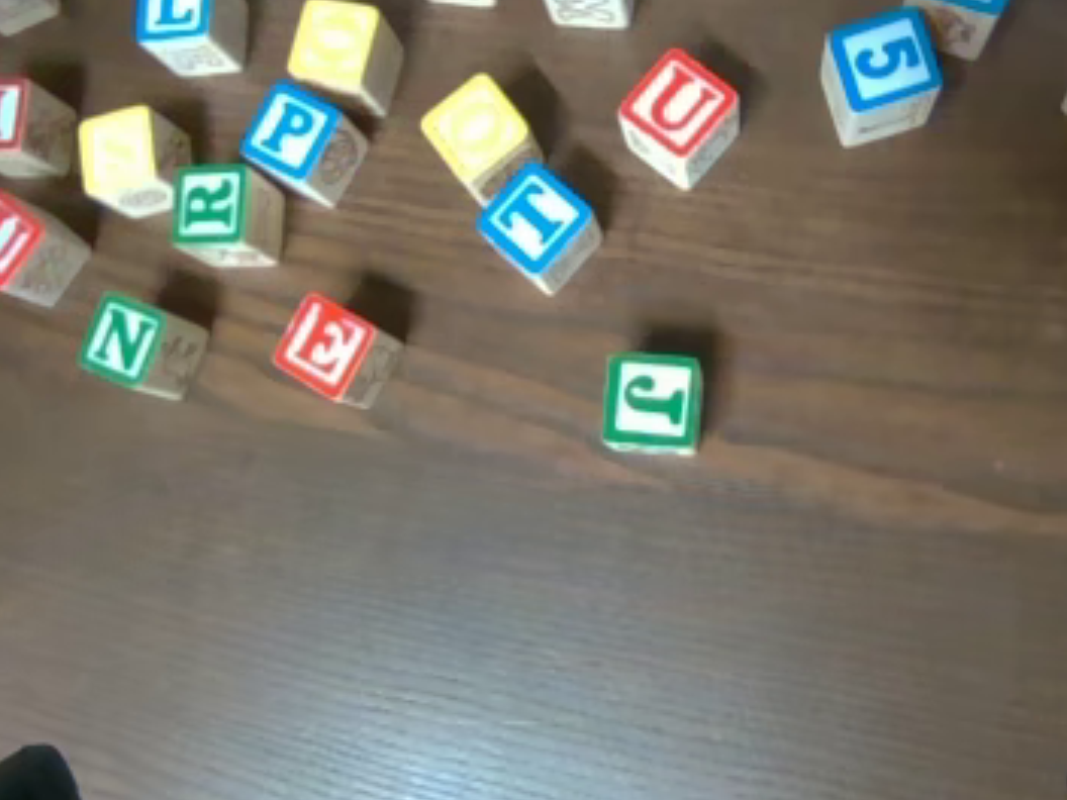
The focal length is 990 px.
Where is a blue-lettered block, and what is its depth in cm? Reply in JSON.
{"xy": [880, 59], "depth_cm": 31.7}
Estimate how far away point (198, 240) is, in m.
0.359
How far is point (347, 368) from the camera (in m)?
0.343
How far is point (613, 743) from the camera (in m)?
0.341
